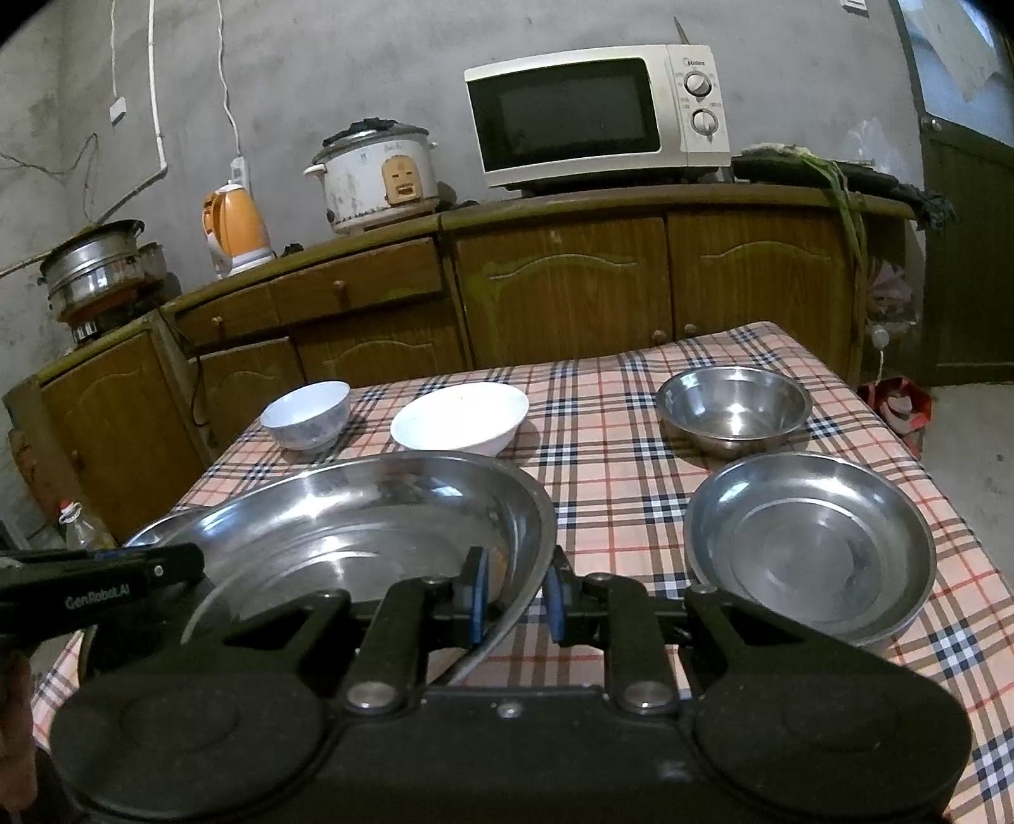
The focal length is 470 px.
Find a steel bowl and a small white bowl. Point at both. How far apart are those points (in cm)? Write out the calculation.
Steel bowl: pixel (734, 410), depth ≈ 48.8 cm
Small white bowl: pixel (476, 419), depth ≈ 55.2 cm
Offset across the image ≈ 29.0 cm
Depth offset = 55.2 - 48.8 = 6.4 cm
Distance = √(offset across the image² + depth offset²) = √(29.0² + 6.4²) = 29.7 cm
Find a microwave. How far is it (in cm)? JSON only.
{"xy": [635, 109], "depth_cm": 65.6}
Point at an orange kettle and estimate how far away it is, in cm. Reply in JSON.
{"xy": [234, 224], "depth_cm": 91.4}
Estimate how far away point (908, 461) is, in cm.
34.9
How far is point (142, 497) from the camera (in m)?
1.014
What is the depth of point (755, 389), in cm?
48.0
